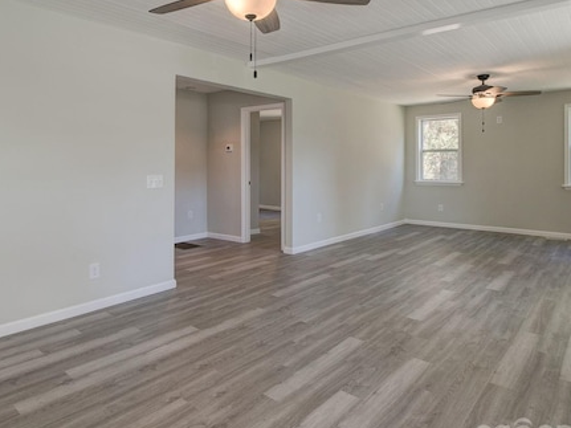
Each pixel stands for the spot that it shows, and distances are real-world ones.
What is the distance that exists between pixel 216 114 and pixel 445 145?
15.1ft

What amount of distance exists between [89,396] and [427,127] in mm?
7801

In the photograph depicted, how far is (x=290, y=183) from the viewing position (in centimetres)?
573

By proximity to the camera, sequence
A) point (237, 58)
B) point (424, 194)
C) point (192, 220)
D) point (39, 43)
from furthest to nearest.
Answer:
point (424, 194), point (192, 220), point (237, 58), point (39, 43)

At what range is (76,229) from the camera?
346 centimetres

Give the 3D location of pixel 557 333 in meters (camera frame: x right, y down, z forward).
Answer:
(2.07, 0.90, 3.17)

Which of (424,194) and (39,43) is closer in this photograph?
(39,43)

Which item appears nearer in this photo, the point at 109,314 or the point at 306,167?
the point at 109,314

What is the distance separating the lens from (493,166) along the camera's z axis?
7.50 meters

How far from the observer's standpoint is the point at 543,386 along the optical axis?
7.97ft

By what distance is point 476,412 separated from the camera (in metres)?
2.18

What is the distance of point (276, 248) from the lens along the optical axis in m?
6.27

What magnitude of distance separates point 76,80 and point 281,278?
2.82 m

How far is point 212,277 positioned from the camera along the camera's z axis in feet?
15.3

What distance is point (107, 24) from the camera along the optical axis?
3.45 m

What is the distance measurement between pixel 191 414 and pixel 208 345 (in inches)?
31.4

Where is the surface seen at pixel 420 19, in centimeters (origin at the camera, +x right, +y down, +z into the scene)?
(114, -165, 332)

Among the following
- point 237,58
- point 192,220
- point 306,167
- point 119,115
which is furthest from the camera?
point 192,220

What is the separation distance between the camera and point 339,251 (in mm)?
6020

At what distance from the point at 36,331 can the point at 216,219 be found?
4077mm

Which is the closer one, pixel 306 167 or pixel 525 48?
pixel 525 48

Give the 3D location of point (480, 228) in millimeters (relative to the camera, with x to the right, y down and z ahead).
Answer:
(3711, 261, 7764)

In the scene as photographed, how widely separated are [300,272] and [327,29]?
2.70m
